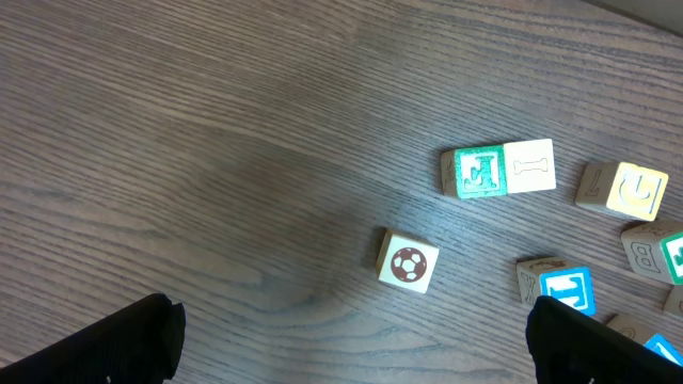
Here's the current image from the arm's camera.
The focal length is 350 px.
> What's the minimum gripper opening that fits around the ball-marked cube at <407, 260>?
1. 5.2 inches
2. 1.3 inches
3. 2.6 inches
2.
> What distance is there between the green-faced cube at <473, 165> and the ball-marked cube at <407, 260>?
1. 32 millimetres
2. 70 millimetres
2.
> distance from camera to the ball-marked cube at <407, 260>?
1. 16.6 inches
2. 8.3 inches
2.
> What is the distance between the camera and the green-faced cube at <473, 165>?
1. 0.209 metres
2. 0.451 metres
1.
